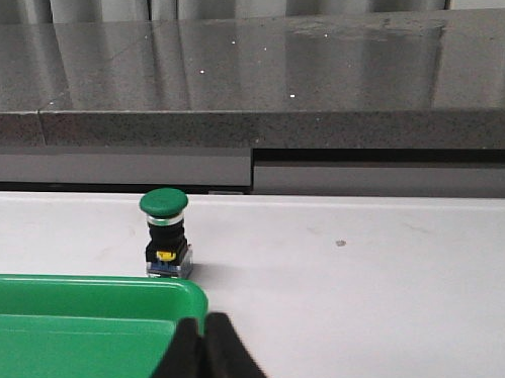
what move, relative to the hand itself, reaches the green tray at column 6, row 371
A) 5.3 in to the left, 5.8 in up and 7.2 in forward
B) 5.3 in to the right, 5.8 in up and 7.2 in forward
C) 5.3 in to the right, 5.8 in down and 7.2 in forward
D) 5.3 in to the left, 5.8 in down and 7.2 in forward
D)

